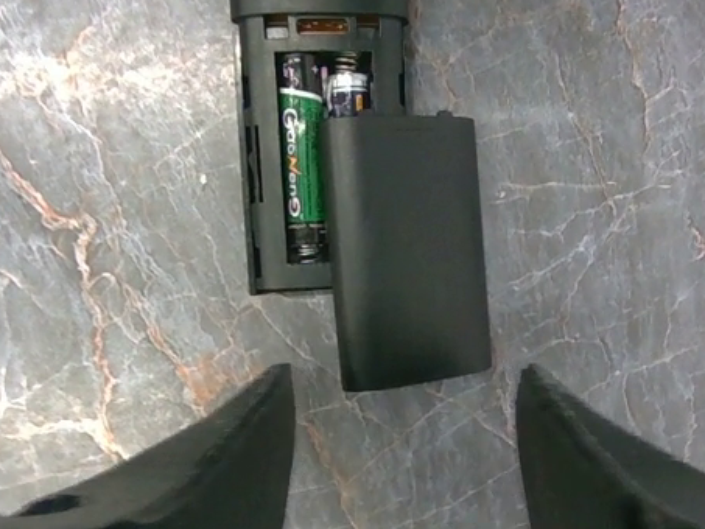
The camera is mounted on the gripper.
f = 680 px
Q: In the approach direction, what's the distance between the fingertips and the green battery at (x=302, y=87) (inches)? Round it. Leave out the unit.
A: 2
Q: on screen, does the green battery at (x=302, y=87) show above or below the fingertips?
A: above
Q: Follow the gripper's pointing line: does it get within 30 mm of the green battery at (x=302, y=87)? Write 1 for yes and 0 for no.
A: 0
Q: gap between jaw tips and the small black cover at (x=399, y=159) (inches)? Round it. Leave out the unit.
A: 2
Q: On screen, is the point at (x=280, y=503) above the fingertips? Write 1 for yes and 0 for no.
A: 0
